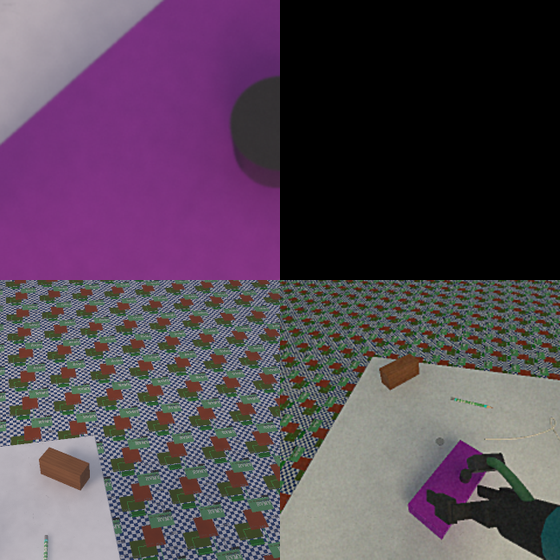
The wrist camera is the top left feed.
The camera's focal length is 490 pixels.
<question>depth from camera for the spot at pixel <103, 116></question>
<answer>159 mm</answer>
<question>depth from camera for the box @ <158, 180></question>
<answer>149 mm</answer>
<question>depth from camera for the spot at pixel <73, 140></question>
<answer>159 mm</answer>
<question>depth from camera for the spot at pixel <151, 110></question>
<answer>156 mm</answer>
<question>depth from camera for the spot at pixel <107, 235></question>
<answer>147 mm</answer>
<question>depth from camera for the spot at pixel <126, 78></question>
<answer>161 mm</answer>
